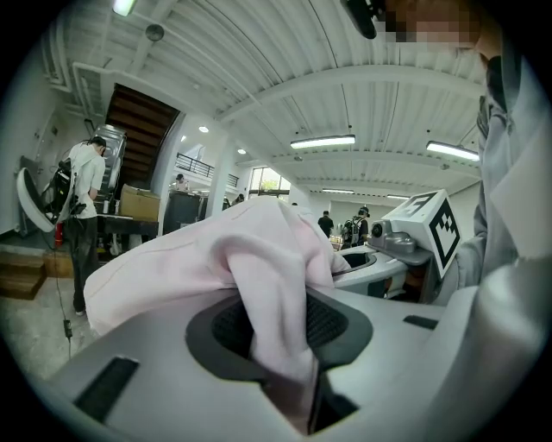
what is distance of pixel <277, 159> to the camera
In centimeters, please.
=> 348.3 cm.
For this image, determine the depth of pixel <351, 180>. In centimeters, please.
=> 403.9 cm.
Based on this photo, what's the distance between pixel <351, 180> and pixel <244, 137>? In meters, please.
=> 3.650 m.
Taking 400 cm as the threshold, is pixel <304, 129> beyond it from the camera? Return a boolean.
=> False
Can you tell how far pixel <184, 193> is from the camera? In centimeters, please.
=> 200.2 cm.
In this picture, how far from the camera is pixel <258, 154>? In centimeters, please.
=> 306.0 cm.
